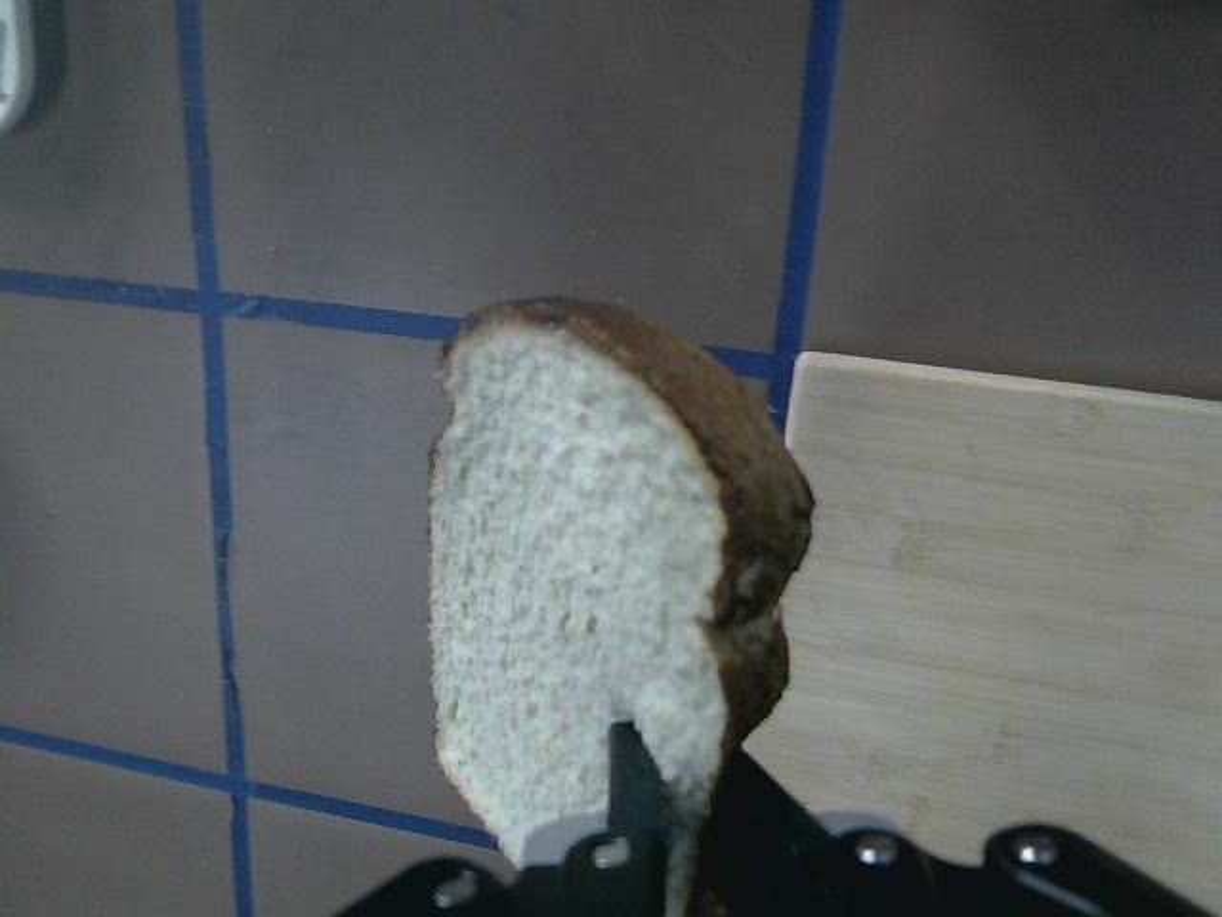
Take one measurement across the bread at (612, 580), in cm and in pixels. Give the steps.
True size ≈ 8.7 cm
Endpoints: (588, 815), (640, 317)
Size in the image = sqrt((640 - 588)^2 + (815 - 317)^2) = 501 px
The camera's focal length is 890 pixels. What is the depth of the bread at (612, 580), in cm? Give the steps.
Depth = focal length * true size / size in the image = 890 * 8.7 / 501 = 15.5 cm
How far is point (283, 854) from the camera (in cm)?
44.5
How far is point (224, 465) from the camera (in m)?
0.388
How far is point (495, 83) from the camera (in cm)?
32.0
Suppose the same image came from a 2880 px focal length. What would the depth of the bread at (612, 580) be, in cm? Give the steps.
Depth = focal length * true size / size in the image = 2880 * 8.7 / 501 = 50.0 cm
